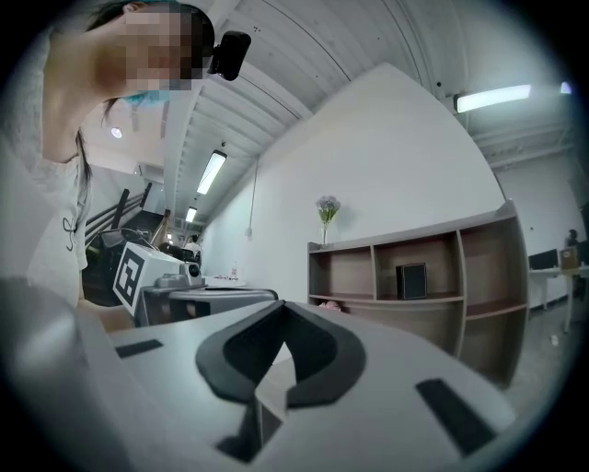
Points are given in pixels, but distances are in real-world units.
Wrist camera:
The estimated distance from the spot at pixel (299, 137) to the spot at pixel (402, 154) is 1.1 m.
The estimated distance from the spot at pixel (204, 241) to the spot at pixel (298, 236) is 3.8 m.
The estimated distance from the spot at pixel (208, 154) to the spot at pixel (266, 189) is 1.3 m.
For the spot at pixel (298, 236) versus the spot at pixel (208, 154), closer to the camera is the spot at pixel (298, 236).
The z-distance from the camera to the spot at pixel (299, 137) is 1.3 m.
Of the spot at pixel (204, 241) and the spot at pixel (332, 241), the camera is closer to the spot at pixel (332, 241).
